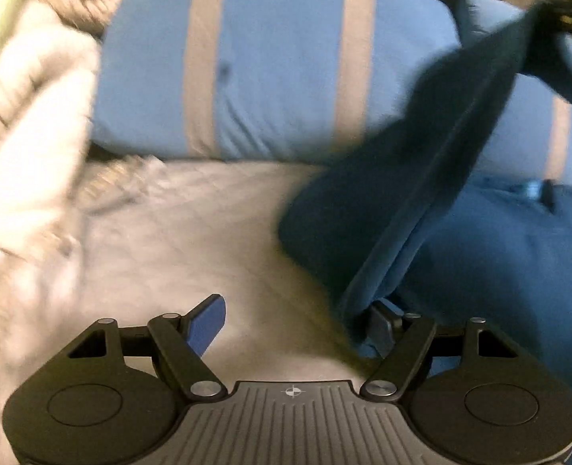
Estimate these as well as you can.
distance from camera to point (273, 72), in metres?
It's 0.332 m away.
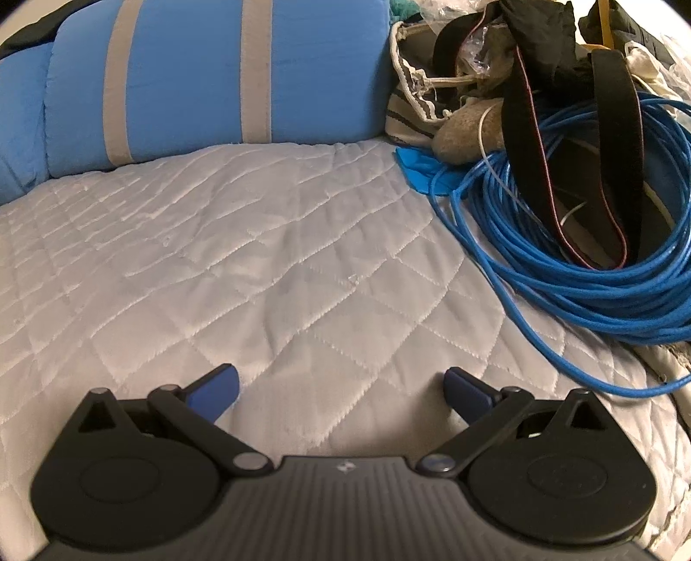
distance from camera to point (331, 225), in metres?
It's 0.258 m away.
